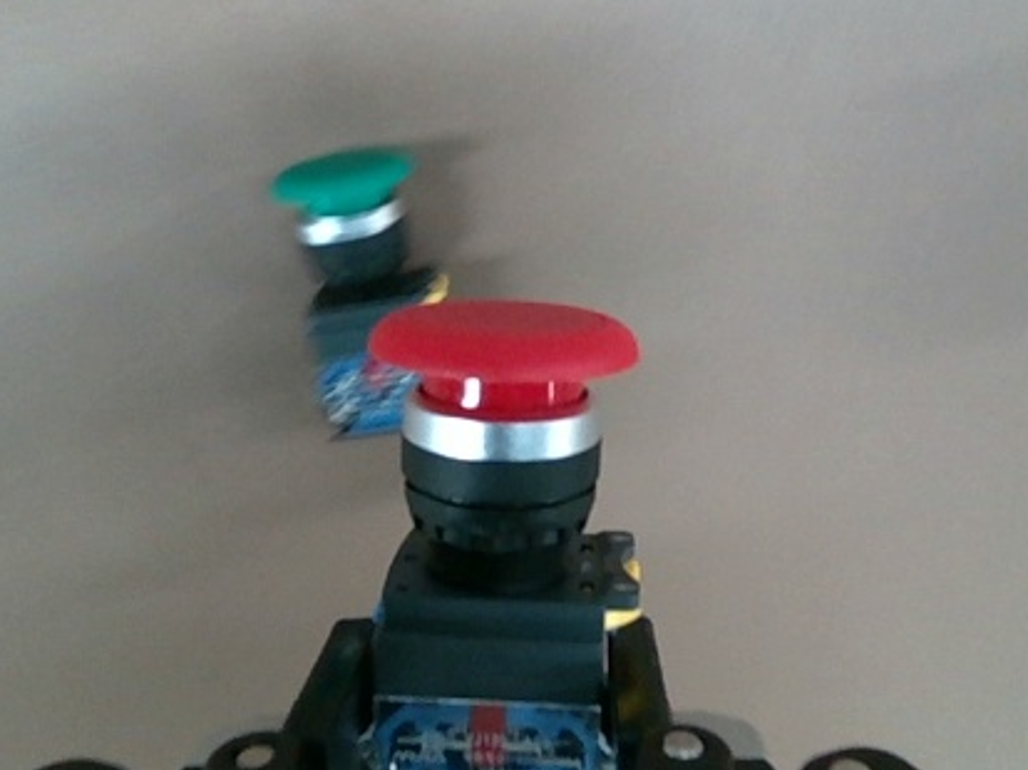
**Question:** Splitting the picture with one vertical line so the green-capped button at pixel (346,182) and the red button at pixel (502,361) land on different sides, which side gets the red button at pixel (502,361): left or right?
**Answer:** Right.

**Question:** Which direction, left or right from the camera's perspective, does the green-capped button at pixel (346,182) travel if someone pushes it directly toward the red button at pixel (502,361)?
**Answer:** Right.

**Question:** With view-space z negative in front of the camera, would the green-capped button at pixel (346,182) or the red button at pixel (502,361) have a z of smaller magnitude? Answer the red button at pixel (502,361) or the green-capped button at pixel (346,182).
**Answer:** The red button.

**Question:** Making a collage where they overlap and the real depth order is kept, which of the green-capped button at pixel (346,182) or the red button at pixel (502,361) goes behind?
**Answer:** The green-capped button.

